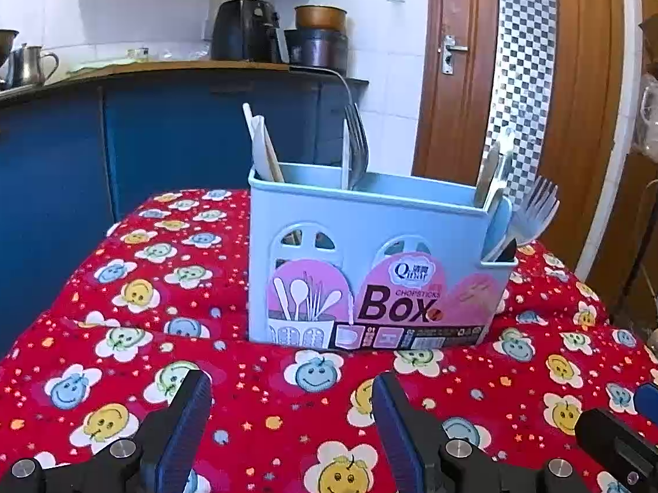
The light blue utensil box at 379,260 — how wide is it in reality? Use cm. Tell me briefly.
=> Looks like 12.4 cm.
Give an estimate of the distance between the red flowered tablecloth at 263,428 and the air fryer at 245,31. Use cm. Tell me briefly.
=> About 127.3 cm, straight-line.
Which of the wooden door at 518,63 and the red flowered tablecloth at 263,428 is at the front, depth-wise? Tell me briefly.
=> Pretty sure it's the red flowered tablecloth.
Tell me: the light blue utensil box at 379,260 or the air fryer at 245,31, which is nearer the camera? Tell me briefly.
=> The closer one is the light blue utensil box.
